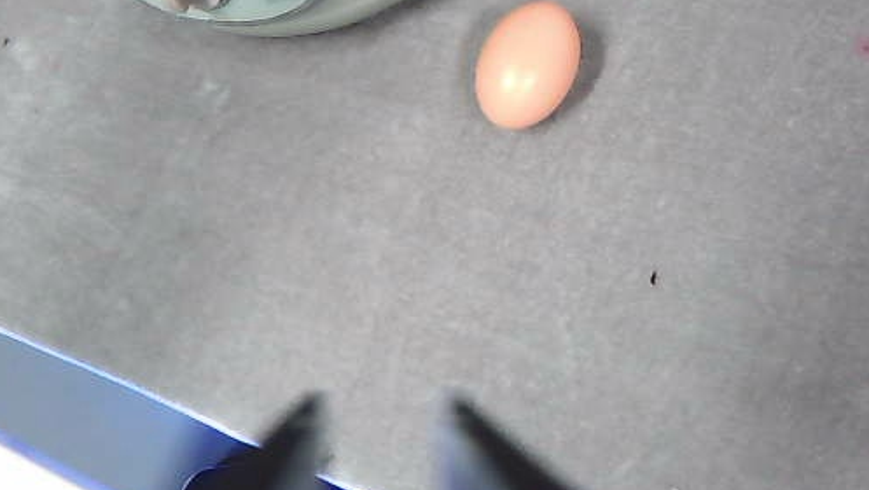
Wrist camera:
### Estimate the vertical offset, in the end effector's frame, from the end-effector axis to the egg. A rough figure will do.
Up 28 mm.

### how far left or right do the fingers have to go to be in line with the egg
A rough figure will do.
Right 63 mm.

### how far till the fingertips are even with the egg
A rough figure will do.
232 mm.

